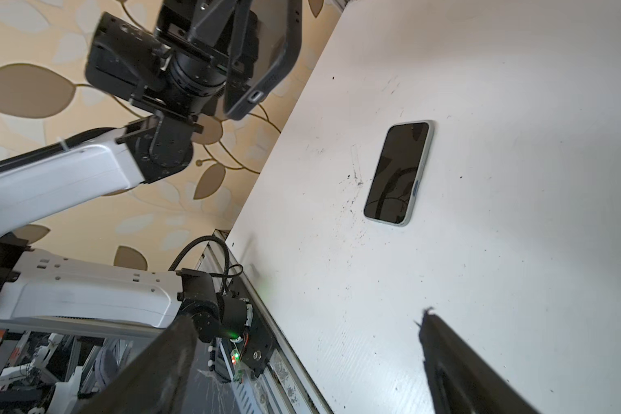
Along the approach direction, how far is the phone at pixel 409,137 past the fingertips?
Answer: Roughly 326 millimetres ahead of the tips.
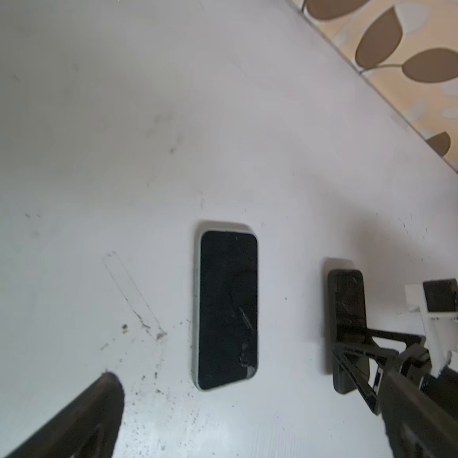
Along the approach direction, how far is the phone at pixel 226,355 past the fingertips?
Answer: Roughly 131 millimetres ahead of the tips.
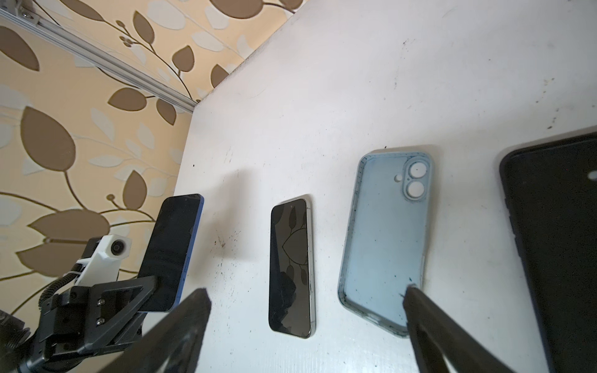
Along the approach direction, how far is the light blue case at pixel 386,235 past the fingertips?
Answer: Roughly 98 millimetres ahead of the tips.
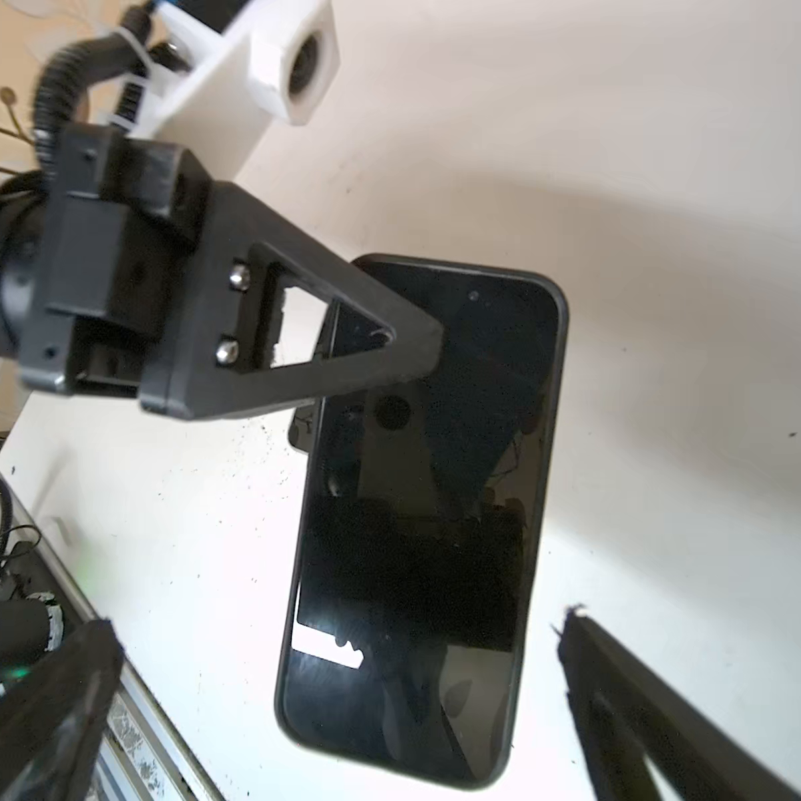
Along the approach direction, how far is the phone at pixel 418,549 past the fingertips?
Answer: Roughly 43 millimetres ahead of the tips.
